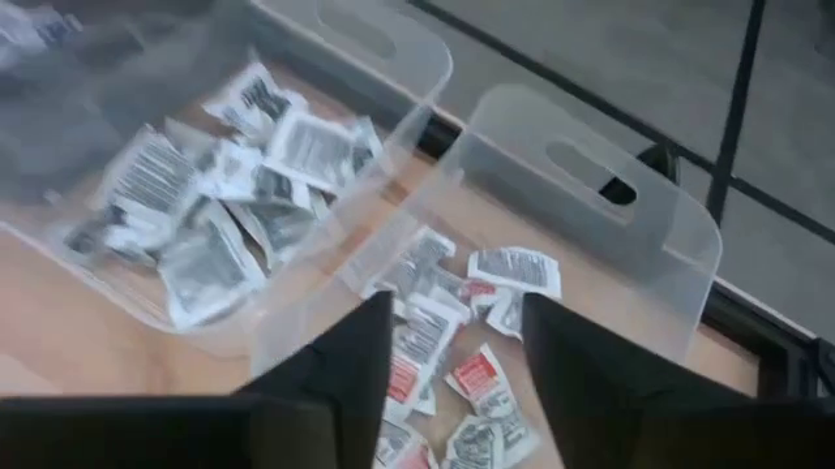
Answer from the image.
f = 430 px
What's the physical length of the white printed packet at pixel (517, 267)? Answer in a sentence. -> I make the white printed packet at pixel (517, 267) about 5.8 cm.
Tell me the distance from the viewpoint to the white printed packet at pixel (517, 267). Tell me briefly. -> Roughly 25.5 cm.
